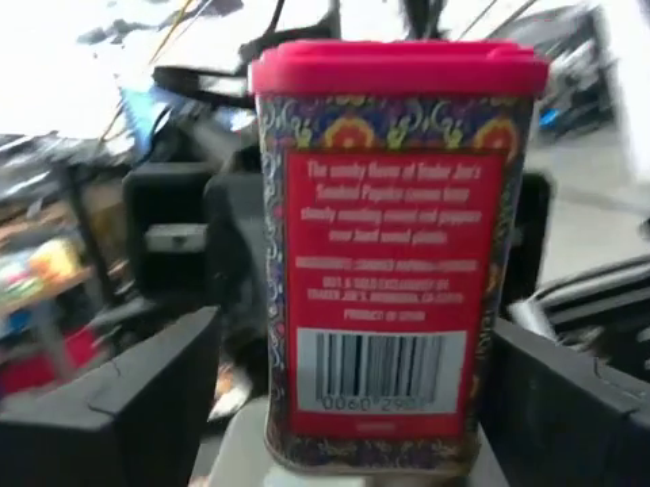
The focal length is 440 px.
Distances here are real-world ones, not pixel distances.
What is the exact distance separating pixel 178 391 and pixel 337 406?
0.031m

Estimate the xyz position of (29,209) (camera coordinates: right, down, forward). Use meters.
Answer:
(-2.923, -0.341, 4.135)

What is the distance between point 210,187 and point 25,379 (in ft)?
11.356

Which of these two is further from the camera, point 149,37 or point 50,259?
point 149,37

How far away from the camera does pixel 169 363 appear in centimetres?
7.6

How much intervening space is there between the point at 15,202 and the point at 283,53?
16.637 feet

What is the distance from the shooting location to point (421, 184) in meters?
0.074

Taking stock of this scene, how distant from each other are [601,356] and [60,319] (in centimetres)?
350.2

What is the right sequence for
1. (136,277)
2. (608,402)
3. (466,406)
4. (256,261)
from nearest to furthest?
(608,402) < (466,406) < (256,261) < (136,277)

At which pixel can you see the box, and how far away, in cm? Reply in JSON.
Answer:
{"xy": [383, 244], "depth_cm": 7.7}

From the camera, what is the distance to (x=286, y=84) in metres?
0.069

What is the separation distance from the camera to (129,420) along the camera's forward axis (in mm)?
63

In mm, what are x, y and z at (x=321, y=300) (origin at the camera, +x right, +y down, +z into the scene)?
(-1, 11, 81)

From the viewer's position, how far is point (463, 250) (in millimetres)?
77

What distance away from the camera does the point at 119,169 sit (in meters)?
1.109

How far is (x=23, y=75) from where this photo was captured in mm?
3658

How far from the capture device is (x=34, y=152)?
4064 mm
